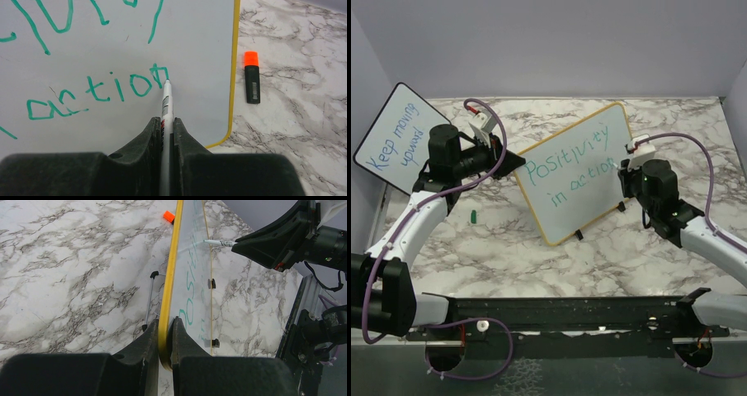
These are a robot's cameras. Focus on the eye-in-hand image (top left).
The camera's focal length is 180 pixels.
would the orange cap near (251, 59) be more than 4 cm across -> no
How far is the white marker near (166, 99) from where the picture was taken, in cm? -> 16.4
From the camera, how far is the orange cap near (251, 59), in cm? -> 34.3
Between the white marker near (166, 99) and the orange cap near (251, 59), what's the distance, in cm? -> 25.1
